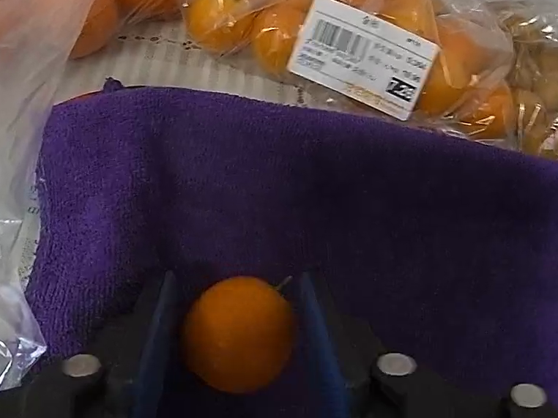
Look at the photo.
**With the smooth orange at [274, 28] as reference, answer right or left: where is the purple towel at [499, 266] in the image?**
right

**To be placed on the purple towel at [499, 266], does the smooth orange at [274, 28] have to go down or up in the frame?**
down

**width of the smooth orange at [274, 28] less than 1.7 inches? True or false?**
true

